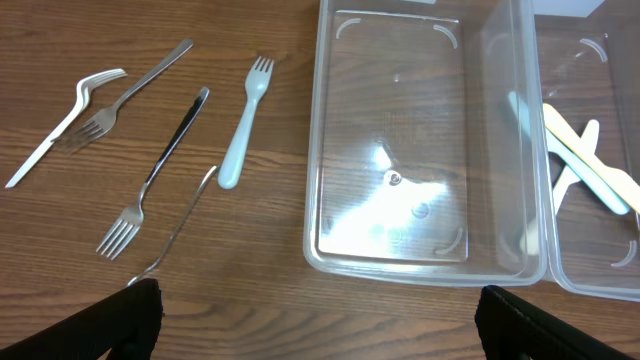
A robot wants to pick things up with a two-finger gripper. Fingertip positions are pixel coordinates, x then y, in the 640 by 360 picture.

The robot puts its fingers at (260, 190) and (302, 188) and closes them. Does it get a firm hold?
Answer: No

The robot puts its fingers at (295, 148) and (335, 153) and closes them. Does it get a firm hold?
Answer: No

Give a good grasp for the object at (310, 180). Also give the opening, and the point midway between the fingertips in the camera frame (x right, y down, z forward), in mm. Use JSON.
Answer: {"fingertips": [[298, 184], [324, 188]], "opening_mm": 27, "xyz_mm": [-11, 5, 339]}

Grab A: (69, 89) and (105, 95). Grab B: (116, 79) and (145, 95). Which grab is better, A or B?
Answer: A

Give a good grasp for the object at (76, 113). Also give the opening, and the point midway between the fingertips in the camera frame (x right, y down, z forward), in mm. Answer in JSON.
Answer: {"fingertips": [[75, 84], [101, 100]], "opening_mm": 38, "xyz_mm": [-261, -99, 359]}

